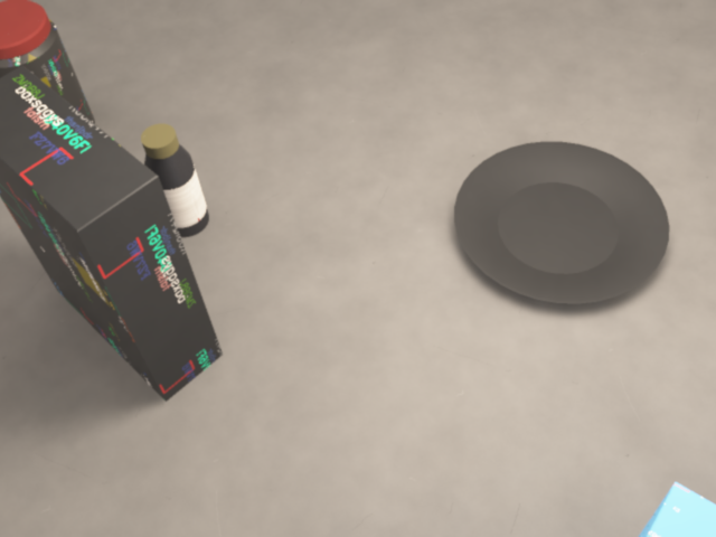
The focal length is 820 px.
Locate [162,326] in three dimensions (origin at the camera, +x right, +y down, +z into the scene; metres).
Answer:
(-0.146, 0.043, 0.610)

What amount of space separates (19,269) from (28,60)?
193 millimetres

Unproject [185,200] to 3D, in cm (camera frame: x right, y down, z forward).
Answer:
(-15.7, -6.1, 73.8)

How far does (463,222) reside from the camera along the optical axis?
2.456ft

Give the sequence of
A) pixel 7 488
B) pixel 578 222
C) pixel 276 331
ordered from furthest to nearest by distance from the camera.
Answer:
pixel 578 222 > pixel 276 331 > pixel 7 488

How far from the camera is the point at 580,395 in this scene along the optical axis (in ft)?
2.154

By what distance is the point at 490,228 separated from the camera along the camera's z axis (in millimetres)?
754

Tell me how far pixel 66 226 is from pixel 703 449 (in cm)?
48.8

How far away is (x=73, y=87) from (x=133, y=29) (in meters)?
0.193

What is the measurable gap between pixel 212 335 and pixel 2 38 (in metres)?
0.341

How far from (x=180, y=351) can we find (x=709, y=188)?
0.513m

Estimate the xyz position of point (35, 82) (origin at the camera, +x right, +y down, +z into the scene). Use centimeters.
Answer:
(-22.9, -13.2, 57.7)

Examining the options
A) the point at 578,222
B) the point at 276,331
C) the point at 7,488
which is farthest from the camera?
the point at 578,222

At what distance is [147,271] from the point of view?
0.561 m

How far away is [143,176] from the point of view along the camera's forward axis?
20.35 inches

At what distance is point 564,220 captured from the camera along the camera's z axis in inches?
29.87

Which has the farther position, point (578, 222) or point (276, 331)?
point (578, 222)

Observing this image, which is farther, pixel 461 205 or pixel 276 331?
pixel 461 205

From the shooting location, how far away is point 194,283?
1.997 feet

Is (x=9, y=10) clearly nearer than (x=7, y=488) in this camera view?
No

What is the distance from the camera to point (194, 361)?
66.9 cm

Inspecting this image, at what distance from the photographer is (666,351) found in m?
0.676

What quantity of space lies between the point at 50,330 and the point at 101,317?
0.106 meters
